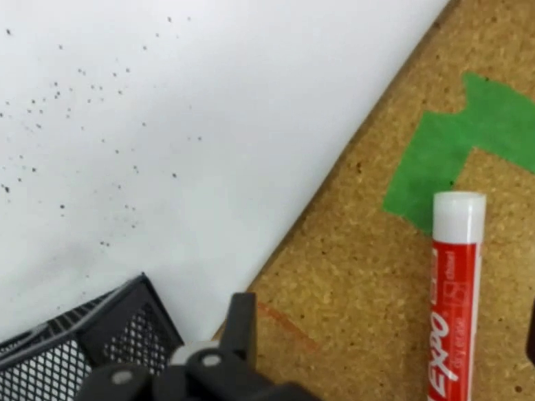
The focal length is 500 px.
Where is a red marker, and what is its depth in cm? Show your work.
Pixel: (454, 309)
Endpoints: (430, 307), (477, 308)
Apparent size = √((477 − 430)² + (308 − 307)²) = 47 px
Real size ≈ 1.6 cm
Depth = focal length × real size / apparent size = 500 × 1.6 / 47 = 17.0 cm
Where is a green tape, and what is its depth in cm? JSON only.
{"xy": [519, 127], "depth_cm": 18.1}
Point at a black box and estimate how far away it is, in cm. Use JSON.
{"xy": [9, 360], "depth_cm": 15.9}
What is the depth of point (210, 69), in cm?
17.6
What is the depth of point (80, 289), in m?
0.198
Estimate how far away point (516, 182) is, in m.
0.187
